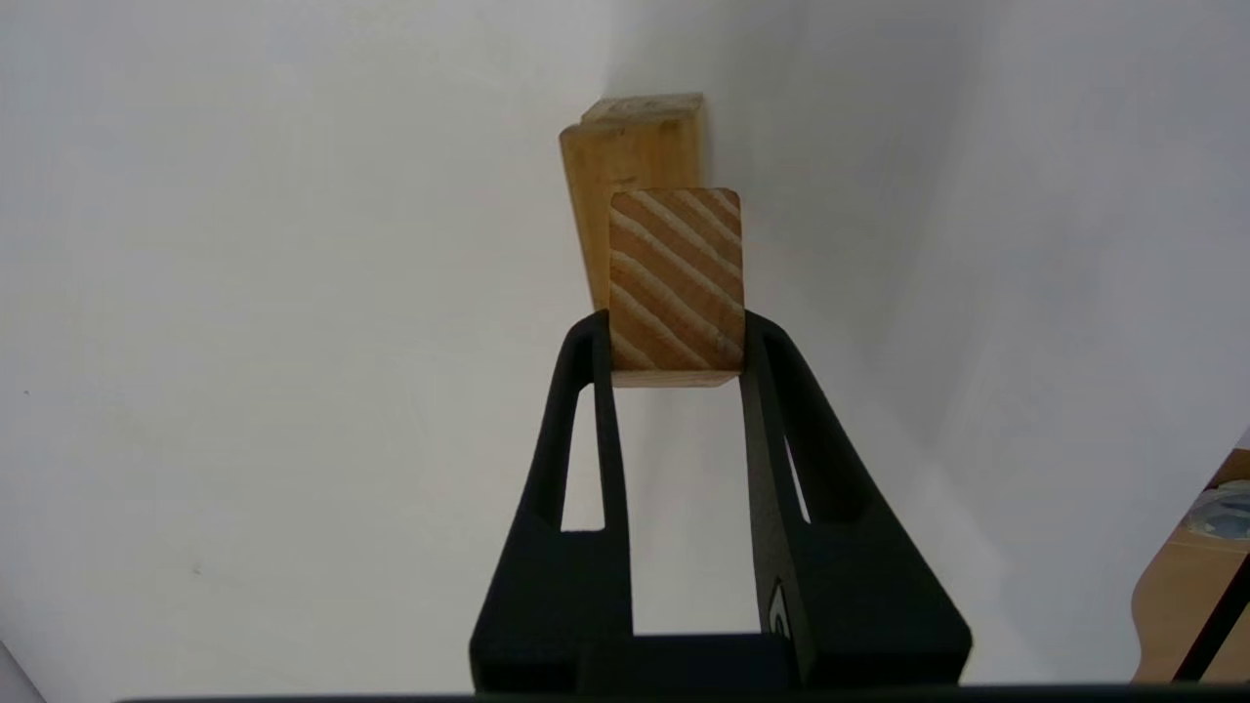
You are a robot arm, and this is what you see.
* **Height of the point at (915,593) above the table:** 5.4 in
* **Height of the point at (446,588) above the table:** 0.0 in
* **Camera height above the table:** 7.3 in
